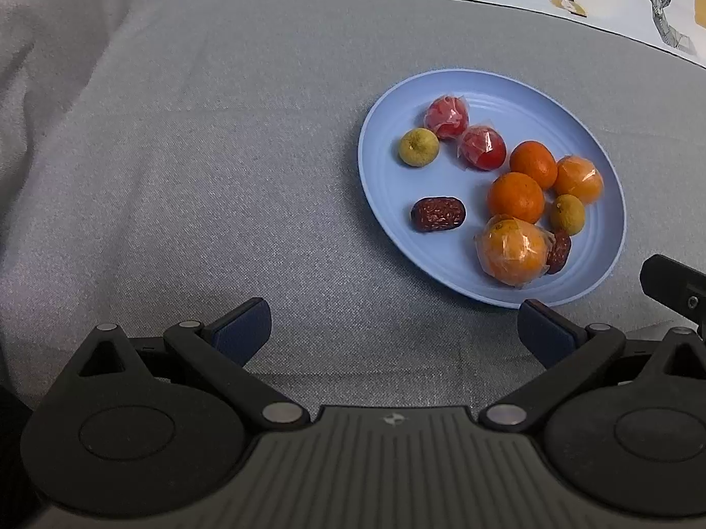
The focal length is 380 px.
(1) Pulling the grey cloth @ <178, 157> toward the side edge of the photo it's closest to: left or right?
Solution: left
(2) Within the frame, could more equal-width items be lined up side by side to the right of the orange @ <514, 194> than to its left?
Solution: no
